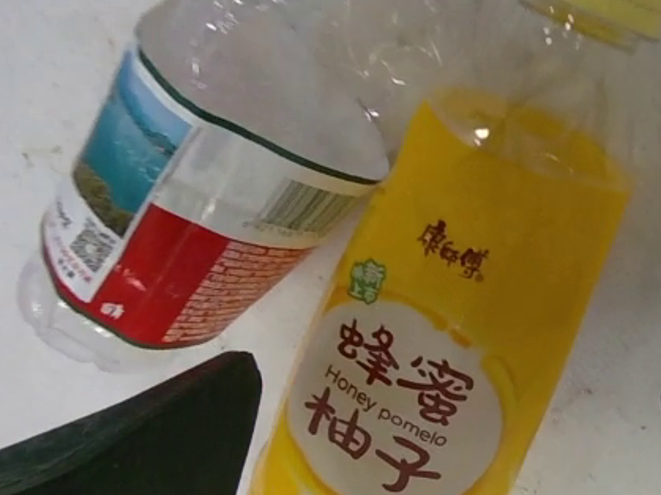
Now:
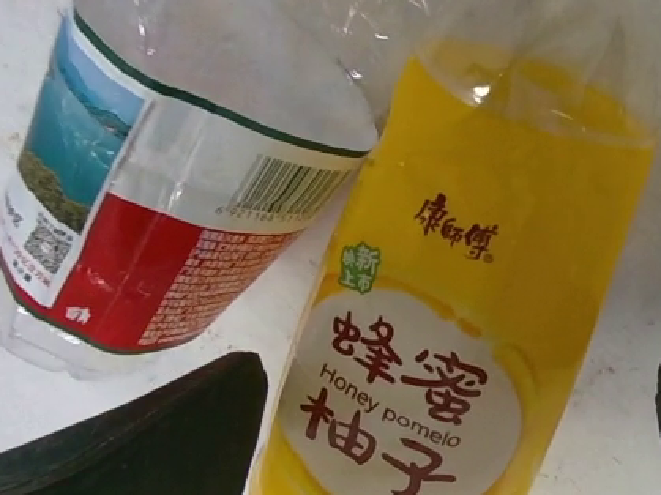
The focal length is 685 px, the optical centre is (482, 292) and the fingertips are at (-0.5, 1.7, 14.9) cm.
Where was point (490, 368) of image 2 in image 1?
[477, 376]
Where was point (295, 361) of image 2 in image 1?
[303, 362]
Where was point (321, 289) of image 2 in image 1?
[331, 298]
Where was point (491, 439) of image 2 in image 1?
[474, 440]
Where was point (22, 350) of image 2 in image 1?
[57, 341]
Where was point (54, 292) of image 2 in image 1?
[93, 288]
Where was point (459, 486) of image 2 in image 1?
[444, 483]
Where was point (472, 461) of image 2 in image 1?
[456, 460]
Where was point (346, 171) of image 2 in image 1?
[359, 196]
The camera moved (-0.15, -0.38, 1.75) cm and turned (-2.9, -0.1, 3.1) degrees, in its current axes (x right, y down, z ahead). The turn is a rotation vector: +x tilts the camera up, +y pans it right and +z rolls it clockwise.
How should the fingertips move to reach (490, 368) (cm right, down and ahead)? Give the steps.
In image 1: (477, 376)
Lens distortion: small
Without the rotation = (477, 376) rotated by (2.9, 0.1, -3.1) degrees = (482, 341)
Disparity in y = 341 - 368 = -27 px
Pixels from centre = 341 - 292 = 49 px
Depth = (focal length × move down - pixels from centre × move ahead) / disparity = (685 × (-0.38) - 49 × 1.75) / (-27) = (-260.3 - 85.75) / (-27) = -346.05 / (-27) = 12.8 cm
Right of the camera = (x - centre x) × depth / focal length = (490 - 482) × 12.8 / 685 = 0.1 cm
Down from the camera = (y - centre y) × depth / focal length = (368 - 292) × 12.8 / 685 = 1.4 cm
From the fingertips = (right, down, depth) - fingertips = (0.1, 1.4, 12.8) - (-0.5, 1.7, 14.9) = (0.6, -0.3, -2.1) cm
If I closed now, would that point be between the fingertips? no
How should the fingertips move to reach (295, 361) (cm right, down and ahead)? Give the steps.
In image 1: (303, 362)
Lens distortion: small
Without the rotation = (303, 362) rotated by (2.9, 0.1, -3.1) degrees = (308, 337)
Disparity in y = 337 - 361 = -24 px
Pixels from centre = 337 - 292 = 45 px
Depth = (focal length × move down - pixels from centre × move ahead) / disparity = (685 × (-0.38) - 45 × 1.75) / (-24) = (-260.3 - 78.75) / (-24) = -339.05 / (-24) = 14.1 cm
Right of the camera = (x - centre x) × depth / focal length = (295 - 482) × 14.1 / 685 = -3.8 cm
Down from the camera = (y - centre y) × depth / focal length = (361 - 292) × 14.1 / 685 = 1.4 cm
From the fingertips = (right, down, depth) - fingertips = (-3.8, 1.4, 14.1) - (-0.5, 1.7, 14.9) = (-3.3, -0.3, -0.8) cm
If I closed now, would that point be between the fingertips? maybe
